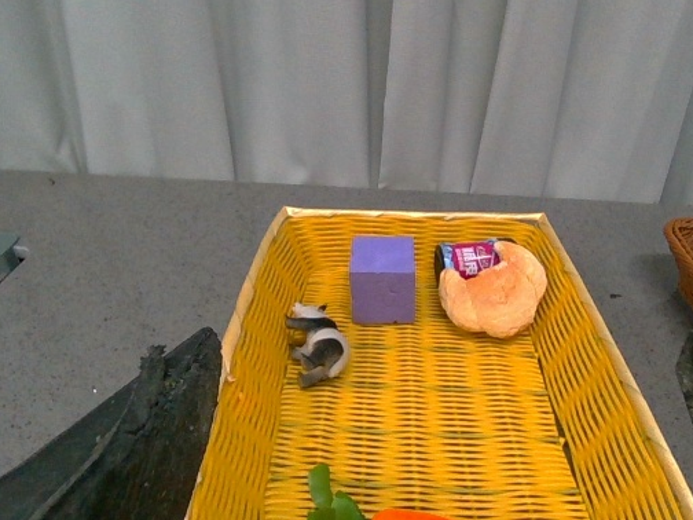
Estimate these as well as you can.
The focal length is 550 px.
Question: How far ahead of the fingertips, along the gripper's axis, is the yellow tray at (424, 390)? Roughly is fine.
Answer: 24 centimetres

